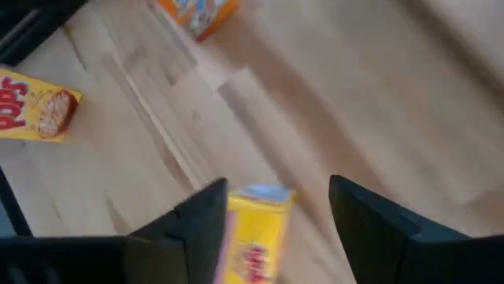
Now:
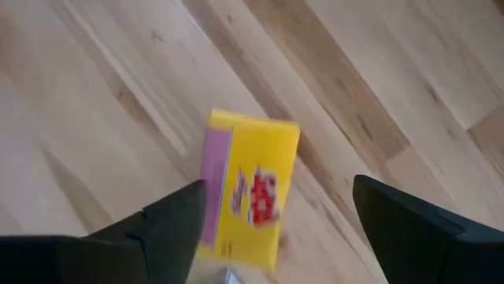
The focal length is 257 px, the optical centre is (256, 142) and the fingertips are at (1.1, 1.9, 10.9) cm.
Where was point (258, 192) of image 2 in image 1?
[254, 261]
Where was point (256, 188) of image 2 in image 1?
[253, 258]
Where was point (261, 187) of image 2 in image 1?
[256, 257]
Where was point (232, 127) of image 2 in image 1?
[239, 211]
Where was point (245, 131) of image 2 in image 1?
[248, 214]
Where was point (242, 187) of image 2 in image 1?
[243, 257]
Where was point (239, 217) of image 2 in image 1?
[240, 277]
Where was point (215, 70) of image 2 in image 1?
[240, 144]
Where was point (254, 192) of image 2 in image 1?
[251, 261]
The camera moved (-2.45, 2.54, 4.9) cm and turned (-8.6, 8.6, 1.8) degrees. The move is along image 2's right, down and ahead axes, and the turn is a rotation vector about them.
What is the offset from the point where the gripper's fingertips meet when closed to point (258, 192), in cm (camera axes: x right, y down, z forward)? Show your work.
Same point in image 1: (254, 261)
Lens distortion: small
Corrected for the turn = (254, 261) rotated by (8.6, -8.6, -1.8) degrees = (219, 218)
Shift in x = 219 − 258 = -39 px
Pixels from centre = 219 − 256 = -37 px
Depth = (focal length × move right − pixels from centre × move ahead) ÷ shift = (257 × (-2.45) − (-37) × 4.9) ÷ (-39) = (-629.65 − (-181.3)) ÷ (-39) = -448.35 ÷ (-39) = 11.5 cm
Right of the camera = (x − centre x) × depth ÷ focal length = (258 − 256) × 11.5 ÷ 257 = 0.1 cm
Down from the camera = (y − centre y) × depth ÷ focal length = (192 − 142) × 11.5 ÷ 257 = 2.2 cm
Offset = (right, down, depth) − fingertips = (0.1, 2.2, 11.5) − (1.1, 1.9, 10.9) = (-1.0, 0.3, 0.6) cm
Between the fingers? yes
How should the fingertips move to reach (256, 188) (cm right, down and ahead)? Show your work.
Same point in image 1: (253, 258)
Lens distortion: small
Corrected for the turn = (253, 258) rotated by (8.6, -8.6, -1.8) degrees = (218, 216)
Shift in x = 218 − 256 = -38 px
Pixels from centre = 218 − 256 = -38 px
Depth = (focal length × move right − pixels from centre × move ahead) ÷ shift = (257 × (-2.45) − (-38) × 4.9) ÷ (-38) = (-629.65 − (-186.2)) ÷ (-38) = -443.45 ÷ (-38) = 11.7 cm
Right of the camera = (x − centre x) × depth ÷ focal length = (256 − 256) × 11.7 ÷ 257 = 0.0 cm
Down from the camera = (y − centre y) × depth ÷ focal length = (188 − 142) × 11.7 ÷ 257 = 2.1 cm
Offset = (right, down, depth) − fingertips = (0.0, 2.1, 11.7) − (1.1, 1.9, 10.9) = (-1.1, 0.2, 0.8) cm
Between the fingers? maybe
